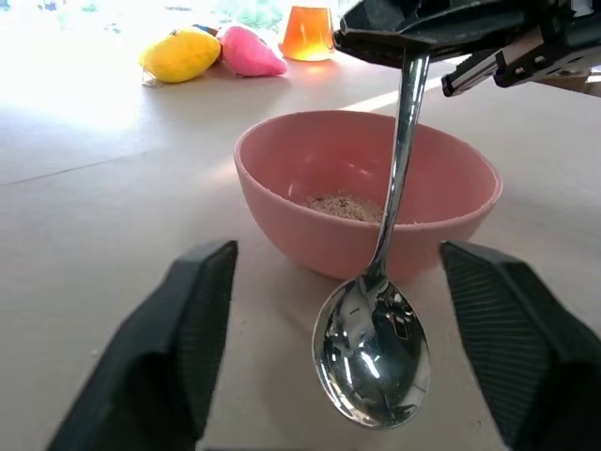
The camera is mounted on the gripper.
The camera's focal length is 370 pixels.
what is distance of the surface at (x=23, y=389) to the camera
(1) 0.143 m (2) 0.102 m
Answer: (1)
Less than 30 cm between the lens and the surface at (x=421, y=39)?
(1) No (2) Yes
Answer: (2)
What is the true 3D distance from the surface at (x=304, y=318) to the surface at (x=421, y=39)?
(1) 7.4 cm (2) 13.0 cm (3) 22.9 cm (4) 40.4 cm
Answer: (2)
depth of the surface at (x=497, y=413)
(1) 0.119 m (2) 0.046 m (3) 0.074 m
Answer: (3)
